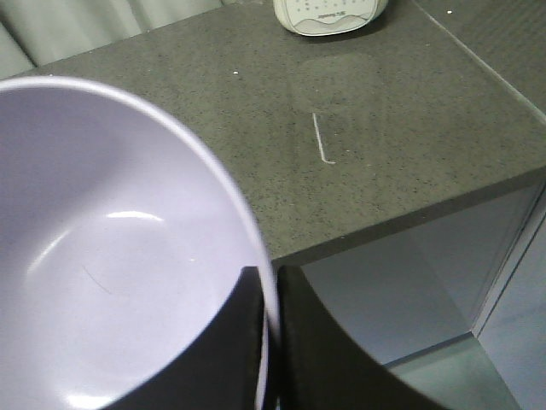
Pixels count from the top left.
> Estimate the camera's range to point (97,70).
about 84.3 cm
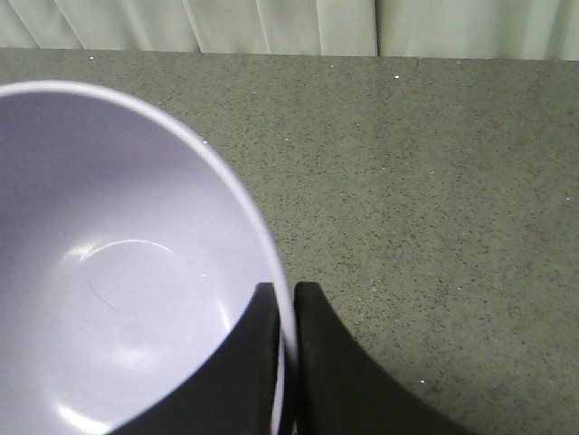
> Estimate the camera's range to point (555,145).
about 54.4 cm
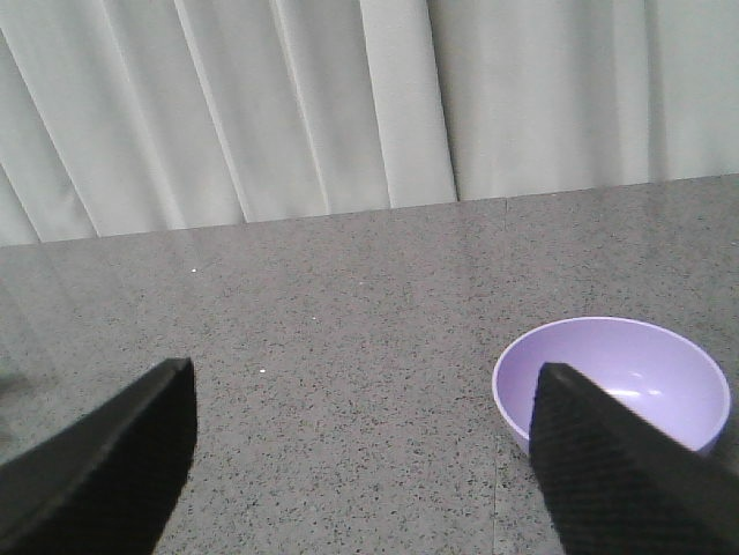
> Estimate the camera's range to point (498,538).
about 34.0 cm
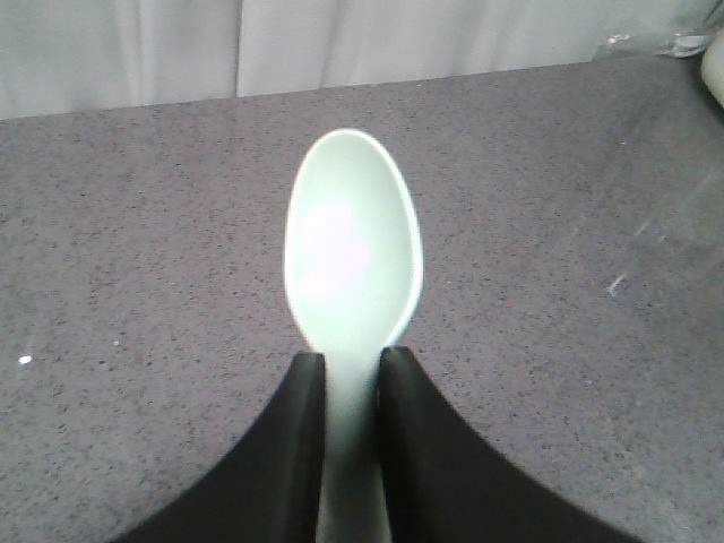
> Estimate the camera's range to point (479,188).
about 57.6 cm
